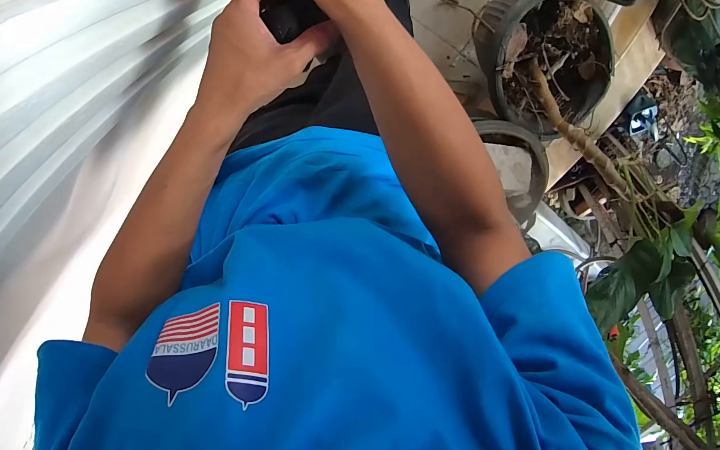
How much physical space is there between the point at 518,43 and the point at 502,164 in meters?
0.263

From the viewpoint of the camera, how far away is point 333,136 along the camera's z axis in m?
0.426

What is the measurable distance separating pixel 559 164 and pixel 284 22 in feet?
4.050

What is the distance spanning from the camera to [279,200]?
1.192 ft

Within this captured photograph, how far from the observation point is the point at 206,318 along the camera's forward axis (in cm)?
23.2

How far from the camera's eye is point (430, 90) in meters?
0.262

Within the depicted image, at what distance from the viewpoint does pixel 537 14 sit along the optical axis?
64.4 centimetres

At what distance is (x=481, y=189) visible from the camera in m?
0.294

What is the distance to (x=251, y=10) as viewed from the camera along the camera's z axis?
231 mm

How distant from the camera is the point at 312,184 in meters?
0.376

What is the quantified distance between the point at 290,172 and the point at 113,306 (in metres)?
0.226

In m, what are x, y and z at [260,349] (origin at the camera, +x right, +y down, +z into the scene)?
(-0.059, 0.081, 0.221)

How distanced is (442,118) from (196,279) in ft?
0.866

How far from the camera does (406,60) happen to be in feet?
0.815

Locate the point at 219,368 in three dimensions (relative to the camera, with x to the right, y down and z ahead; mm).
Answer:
(-79, 89, 200)

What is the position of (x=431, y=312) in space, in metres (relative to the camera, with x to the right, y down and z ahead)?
(0.049, 0.059, 0.239)
